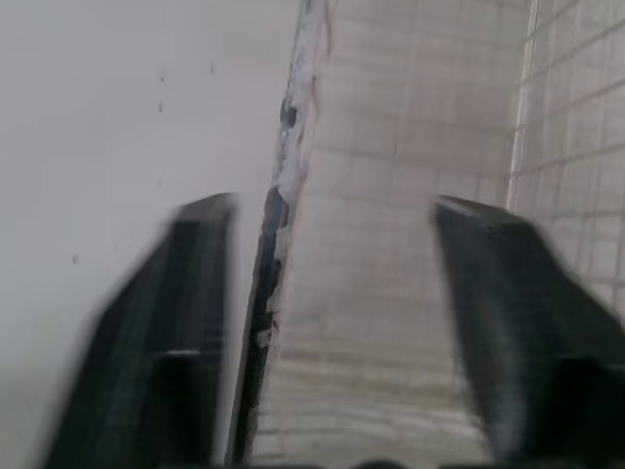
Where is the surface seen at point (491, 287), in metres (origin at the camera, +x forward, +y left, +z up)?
(0.079, -0.024, -0.007)

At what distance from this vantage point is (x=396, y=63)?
18.8 centimetres

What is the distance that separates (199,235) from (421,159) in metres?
0.120

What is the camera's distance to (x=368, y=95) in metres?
0.185

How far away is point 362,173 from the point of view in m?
0.182

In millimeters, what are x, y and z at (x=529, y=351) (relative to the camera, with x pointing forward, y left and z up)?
(69, -26, -14)

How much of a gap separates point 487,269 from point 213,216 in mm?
40

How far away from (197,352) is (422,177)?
0.132 metres

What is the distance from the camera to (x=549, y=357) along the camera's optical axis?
0.218ft

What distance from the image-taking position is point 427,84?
0.618 feet

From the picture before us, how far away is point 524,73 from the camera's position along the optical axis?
0.189 metres

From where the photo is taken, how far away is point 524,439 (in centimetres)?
7.1

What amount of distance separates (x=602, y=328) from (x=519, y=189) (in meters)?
0.123

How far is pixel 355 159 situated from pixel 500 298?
0.364ft

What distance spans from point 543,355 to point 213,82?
5.21 inches

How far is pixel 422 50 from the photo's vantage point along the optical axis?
189mm

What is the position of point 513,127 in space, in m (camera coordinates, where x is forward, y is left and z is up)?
(0.188, -0.066, 0.035)

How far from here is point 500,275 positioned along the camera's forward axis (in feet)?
0.251
